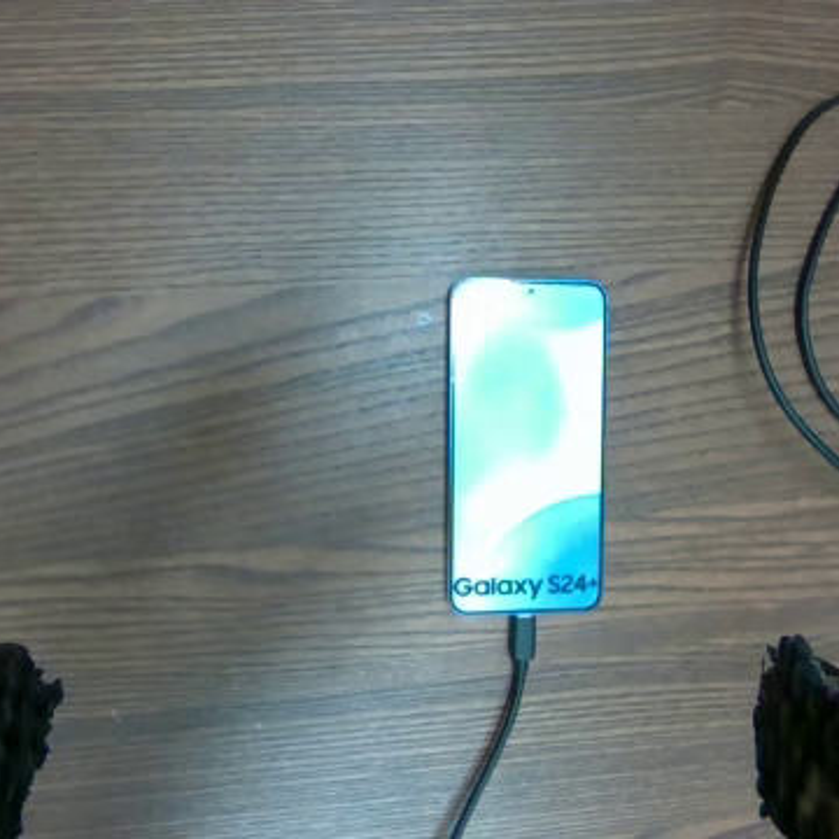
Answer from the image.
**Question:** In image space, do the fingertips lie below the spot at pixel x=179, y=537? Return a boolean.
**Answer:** True

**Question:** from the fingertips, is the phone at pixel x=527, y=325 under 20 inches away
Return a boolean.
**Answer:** True

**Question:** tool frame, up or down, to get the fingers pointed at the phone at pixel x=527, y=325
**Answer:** Down

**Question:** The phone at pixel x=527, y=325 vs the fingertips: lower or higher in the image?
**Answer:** Higher

